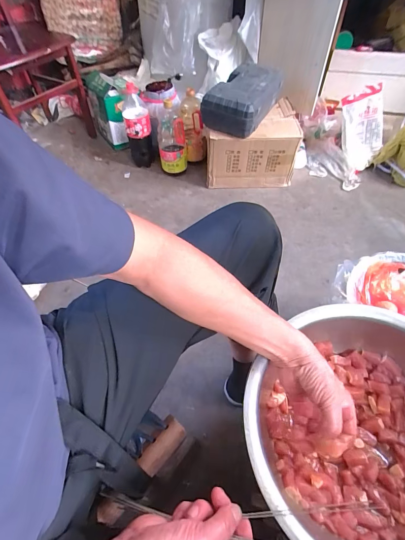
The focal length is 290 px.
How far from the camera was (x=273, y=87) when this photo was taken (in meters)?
1.003

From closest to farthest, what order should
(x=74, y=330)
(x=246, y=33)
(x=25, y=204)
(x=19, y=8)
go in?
(x=25, y=204) → (x=74, y=330) → (x=246, y=33) → (x=19, y=8)

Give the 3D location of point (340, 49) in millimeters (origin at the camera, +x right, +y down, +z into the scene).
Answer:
(524, -835, 1099)

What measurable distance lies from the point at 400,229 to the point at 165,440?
102.8 centimetres

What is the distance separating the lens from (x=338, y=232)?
1.029 meters

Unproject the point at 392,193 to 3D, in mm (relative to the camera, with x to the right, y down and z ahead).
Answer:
(720, -289, 1098)

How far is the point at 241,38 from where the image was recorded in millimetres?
1149

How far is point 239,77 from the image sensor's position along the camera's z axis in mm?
1014

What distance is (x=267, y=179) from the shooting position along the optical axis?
3.712 ft

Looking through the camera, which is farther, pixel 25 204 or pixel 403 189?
pixel 403 189

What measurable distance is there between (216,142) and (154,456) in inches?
37.52

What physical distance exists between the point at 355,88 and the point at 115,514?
1.501 metres

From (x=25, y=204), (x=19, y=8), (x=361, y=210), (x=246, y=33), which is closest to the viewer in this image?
(x=25, y=204)

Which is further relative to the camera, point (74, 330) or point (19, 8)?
point (19, 8)

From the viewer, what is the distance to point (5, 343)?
20.2cm

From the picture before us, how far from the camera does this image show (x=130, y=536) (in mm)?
271

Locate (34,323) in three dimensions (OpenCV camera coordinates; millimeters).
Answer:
(-122, 39, 211)

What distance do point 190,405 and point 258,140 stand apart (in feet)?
2.824

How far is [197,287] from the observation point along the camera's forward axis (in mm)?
327

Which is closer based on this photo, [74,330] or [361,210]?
[74,330]

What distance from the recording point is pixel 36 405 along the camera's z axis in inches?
9.06

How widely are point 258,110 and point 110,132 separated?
2.327ft

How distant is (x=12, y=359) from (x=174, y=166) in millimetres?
1093
